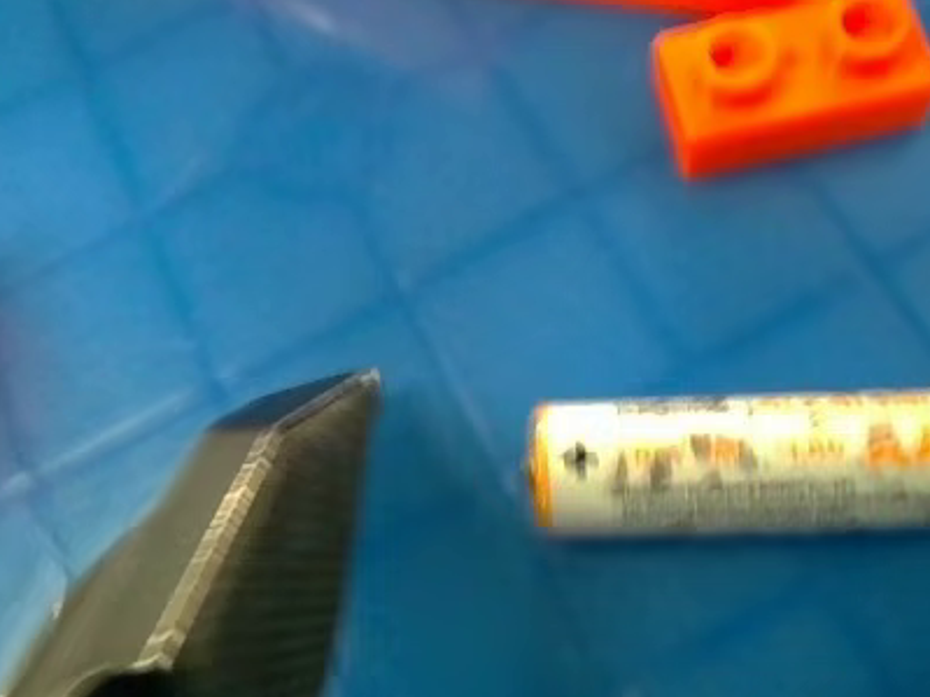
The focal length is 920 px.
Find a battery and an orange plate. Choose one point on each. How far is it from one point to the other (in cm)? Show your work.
Battery: at (870, 458), depth ~ 9.3 cm
Orange plate: at (763, 85), depth ~ 10.8 cm
Difference in the image plane ~ 4.2 cm
Depth difference = 10.8 - 9.3 = 1.5 cm
Distance = sqrt(difference in the image plane**2 + depth difference**2) = sqrt(4.2**2 + 1.5**2) = 4.5 cm
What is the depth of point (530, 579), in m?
0.101
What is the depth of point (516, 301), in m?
0.114
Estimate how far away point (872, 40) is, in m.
0.108
